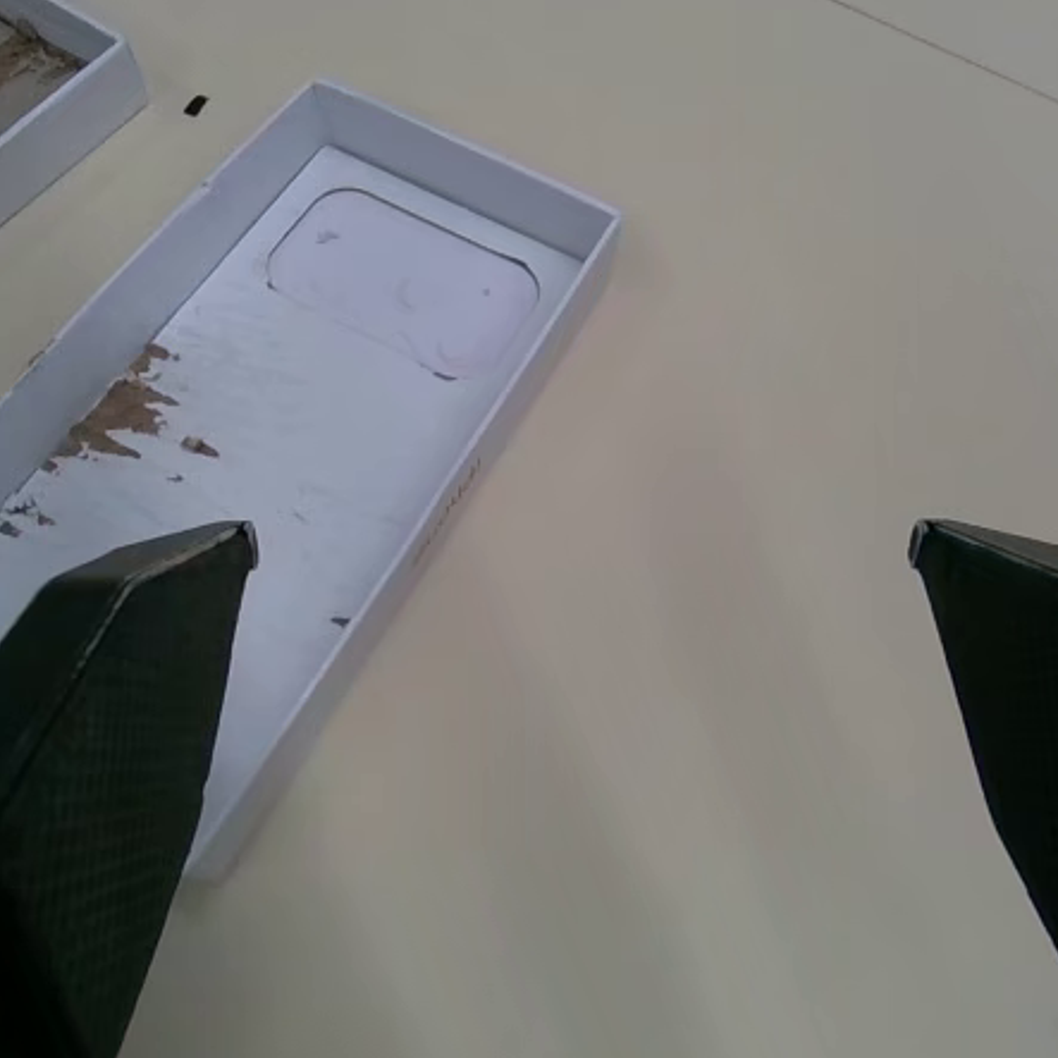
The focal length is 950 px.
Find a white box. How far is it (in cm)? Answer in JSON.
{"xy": [345, 321], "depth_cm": 26.6}
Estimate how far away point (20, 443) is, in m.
0.23
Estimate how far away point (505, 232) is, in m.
0.28
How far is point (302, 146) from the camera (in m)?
0.29
